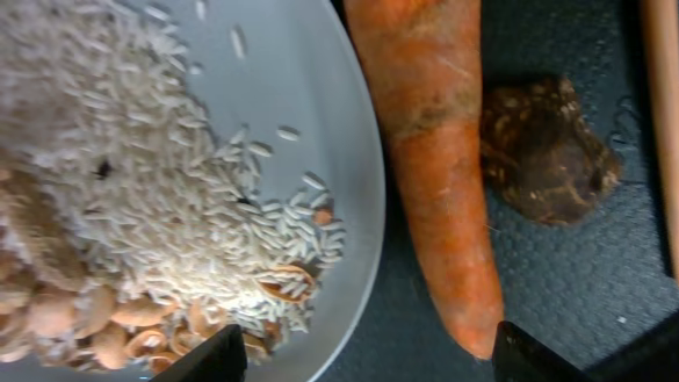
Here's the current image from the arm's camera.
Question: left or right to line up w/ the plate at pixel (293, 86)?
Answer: left

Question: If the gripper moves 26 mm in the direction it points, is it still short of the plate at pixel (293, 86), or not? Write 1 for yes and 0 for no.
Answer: 1

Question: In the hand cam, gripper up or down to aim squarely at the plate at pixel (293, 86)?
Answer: up

